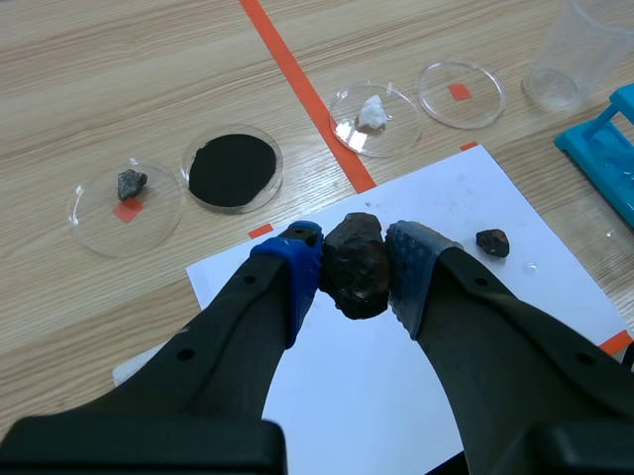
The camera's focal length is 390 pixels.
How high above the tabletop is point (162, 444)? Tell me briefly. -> Point (162, 444) is 23.1 centimetres above the tabletop.
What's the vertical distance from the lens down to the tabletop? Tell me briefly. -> The lens's height over the tabletop is 28.8 centimetres.
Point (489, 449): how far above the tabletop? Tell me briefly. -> Point (489, 449) is 19.0 centimetres above the tabletop.
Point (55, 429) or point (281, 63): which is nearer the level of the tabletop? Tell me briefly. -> The one that's lower is point (281, 63).
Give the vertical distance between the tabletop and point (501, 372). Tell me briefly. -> Measured up from the tabletop, point (501, 372) is at 20.1 centimetres.
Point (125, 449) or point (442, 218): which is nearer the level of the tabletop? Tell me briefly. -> Of point (125, 449) and point (442, 218), point (442, 218) is lower.
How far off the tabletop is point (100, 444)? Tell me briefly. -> Relative to the tabletop, the height of point (100, 444) is 23.1 centimetres.
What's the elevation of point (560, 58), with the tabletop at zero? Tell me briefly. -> Relative to the tabletop, the height of point (560, 58) is 4.8 centimetres.
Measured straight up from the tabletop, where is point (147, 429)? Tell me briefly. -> Point (147, 429) is 22.9 centimetres above the tabletop.
